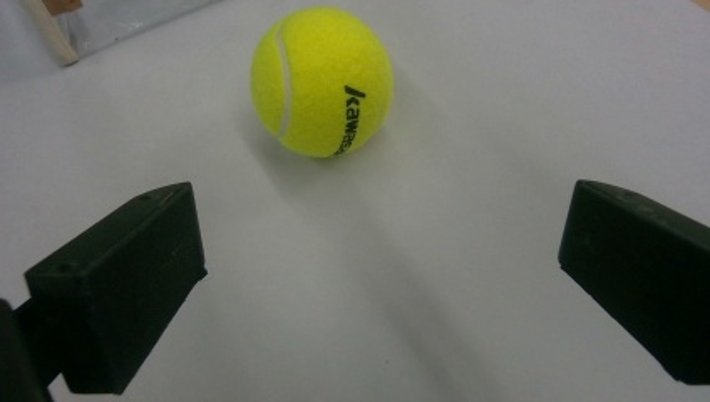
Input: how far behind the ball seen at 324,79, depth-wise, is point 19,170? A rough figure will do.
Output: 0.05 metres
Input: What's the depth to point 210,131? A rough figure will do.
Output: 0.20 metres
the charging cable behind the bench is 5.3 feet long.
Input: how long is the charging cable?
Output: 5.3 feet
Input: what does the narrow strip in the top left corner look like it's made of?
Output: probably wood
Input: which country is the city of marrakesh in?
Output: morocco
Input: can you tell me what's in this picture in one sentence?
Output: a bright yellow tennis ball sits on a pale surface, with two dark gripper fingers at the sides of the view.
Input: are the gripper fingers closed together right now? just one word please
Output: no
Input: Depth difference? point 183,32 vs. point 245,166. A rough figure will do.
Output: 0.04 metres
